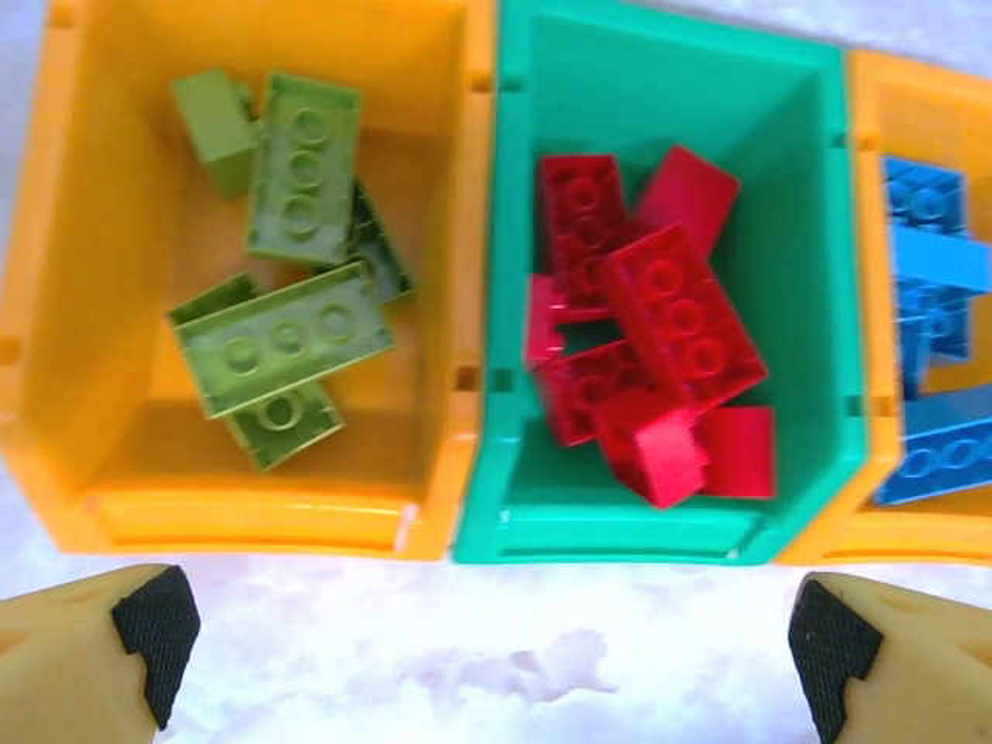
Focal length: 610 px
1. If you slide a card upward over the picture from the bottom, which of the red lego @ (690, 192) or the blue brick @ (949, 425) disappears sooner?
the blue brick
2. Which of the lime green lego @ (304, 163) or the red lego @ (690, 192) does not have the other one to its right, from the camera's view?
the red lego
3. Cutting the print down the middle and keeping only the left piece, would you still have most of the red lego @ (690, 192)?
no
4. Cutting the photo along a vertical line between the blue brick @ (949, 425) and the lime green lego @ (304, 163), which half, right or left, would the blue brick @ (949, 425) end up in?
right
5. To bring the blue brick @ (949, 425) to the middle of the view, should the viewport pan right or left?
right
